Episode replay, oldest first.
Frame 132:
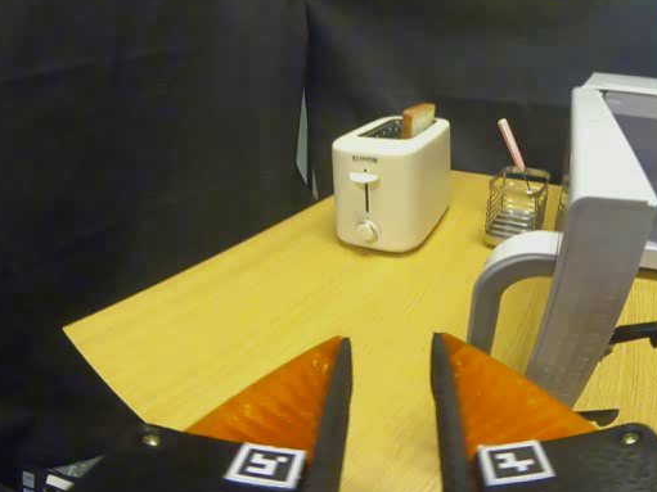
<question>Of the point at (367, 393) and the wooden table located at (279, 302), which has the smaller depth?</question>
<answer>Looks like the point at (367, 393).</answer>
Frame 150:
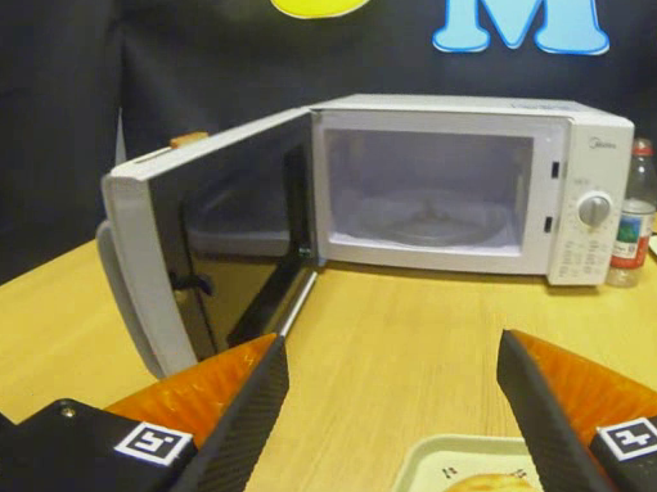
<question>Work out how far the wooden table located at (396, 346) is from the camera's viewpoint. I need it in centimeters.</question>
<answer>41.1 cm from the camera.</answer>
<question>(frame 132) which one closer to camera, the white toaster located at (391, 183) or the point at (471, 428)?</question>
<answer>The closer one is the point at (471, 428).</answer>
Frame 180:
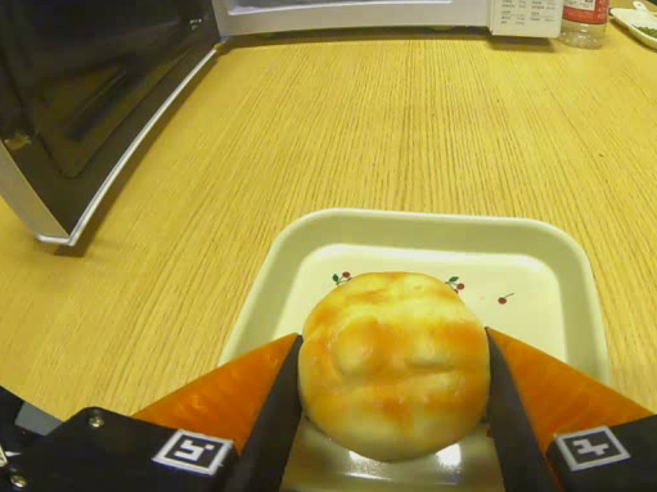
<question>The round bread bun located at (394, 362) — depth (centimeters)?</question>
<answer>Around 12.0 cm.</answer>
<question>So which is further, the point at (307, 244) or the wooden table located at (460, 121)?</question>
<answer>The wooden table located at (460, 121) is more distant.</answer>
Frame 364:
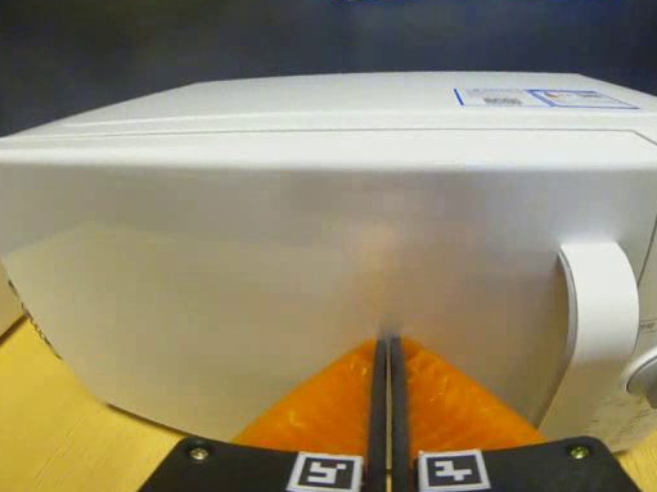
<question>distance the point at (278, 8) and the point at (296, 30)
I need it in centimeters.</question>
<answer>Estimated: 4.2 cm.</answer>
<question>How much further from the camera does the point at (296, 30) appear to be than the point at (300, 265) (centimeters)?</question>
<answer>Something like 30.9 cm.</answer>
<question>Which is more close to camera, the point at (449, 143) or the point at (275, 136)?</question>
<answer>The point at (449, 143) is the nearer one.</answer>
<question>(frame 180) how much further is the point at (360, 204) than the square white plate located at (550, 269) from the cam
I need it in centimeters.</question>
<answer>I'd say 6.0 cm.</answer>
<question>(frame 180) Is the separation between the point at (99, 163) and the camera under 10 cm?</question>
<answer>No</answer>
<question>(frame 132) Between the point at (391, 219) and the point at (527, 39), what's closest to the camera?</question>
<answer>The point at (391, 219) is the nearer one.</answer>
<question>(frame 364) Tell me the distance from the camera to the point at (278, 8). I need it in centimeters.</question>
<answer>Looks like 43.4 cm.</answer>
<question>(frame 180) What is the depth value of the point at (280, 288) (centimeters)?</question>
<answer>19.8 cm.</answer>
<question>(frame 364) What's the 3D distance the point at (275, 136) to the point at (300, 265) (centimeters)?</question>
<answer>Roughly 4.7 cm.</answer>
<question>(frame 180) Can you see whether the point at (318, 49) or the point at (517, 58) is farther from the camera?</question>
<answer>The point at (318, 49) sits farther back.</answer>
